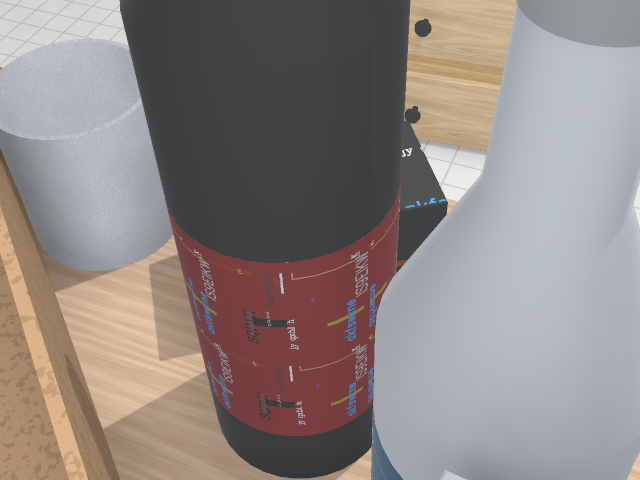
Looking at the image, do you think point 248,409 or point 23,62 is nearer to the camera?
point 248,409

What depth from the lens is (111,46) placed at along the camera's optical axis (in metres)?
0.468

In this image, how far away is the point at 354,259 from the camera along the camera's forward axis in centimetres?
28.7

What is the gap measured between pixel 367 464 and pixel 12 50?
1.571 metres

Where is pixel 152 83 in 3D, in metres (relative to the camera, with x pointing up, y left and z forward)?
(0.046, 0.049, 0.241)

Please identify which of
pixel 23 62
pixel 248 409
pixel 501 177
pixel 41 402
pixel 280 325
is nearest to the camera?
pixel 501 177

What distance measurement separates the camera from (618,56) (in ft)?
0.443

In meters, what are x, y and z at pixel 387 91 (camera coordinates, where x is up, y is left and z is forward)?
(0.045, -0.020, 0.247)

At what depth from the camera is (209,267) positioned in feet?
0.951

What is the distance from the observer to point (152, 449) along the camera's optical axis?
403 millimetres

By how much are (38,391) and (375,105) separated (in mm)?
269

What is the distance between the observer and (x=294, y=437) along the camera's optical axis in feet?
1.185

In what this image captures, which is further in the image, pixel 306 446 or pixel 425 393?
pixel 306 446

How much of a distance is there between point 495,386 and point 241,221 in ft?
0.359

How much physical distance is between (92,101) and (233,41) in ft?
1.006

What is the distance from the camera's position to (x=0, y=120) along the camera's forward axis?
450mm

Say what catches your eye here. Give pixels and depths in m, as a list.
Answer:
- mug (89, 173): 0.429 m

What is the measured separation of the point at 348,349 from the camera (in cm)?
32.4
